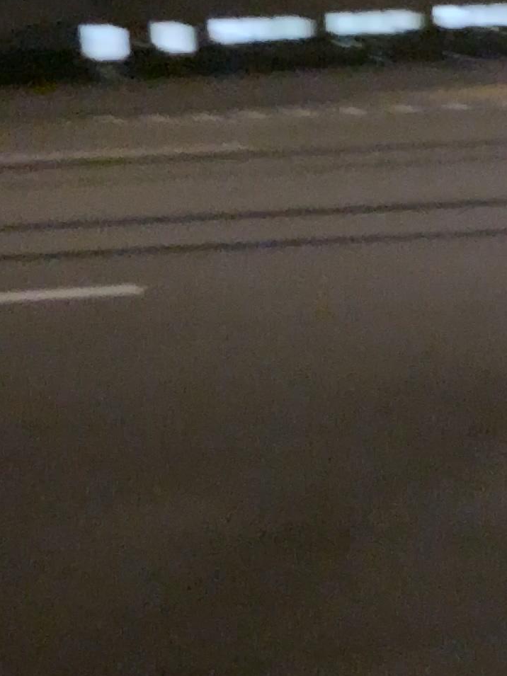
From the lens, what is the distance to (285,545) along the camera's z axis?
359 centimetres

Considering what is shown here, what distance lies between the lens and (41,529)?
383 centimetres

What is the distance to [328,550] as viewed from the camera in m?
3.53

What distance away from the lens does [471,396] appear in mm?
4524

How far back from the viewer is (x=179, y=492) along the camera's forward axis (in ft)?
13.1

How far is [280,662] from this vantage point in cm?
299

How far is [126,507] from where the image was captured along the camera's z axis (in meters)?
3.93
